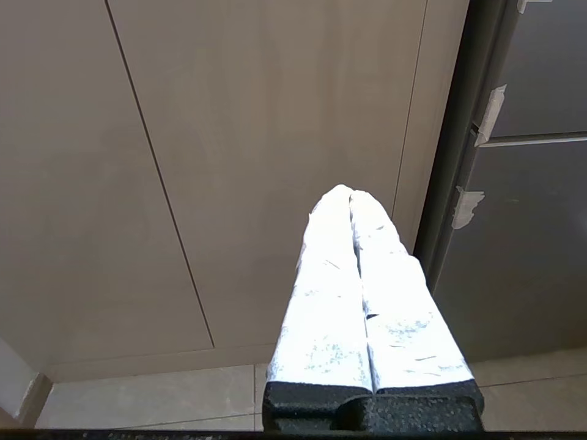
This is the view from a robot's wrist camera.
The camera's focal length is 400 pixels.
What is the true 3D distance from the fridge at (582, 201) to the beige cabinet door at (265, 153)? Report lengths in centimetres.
64.5 centimetres
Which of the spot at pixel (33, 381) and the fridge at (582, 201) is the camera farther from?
the spot at pixel (33, 381)
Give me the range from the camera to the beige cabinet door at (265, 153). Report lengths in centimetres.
75.0 centimetres
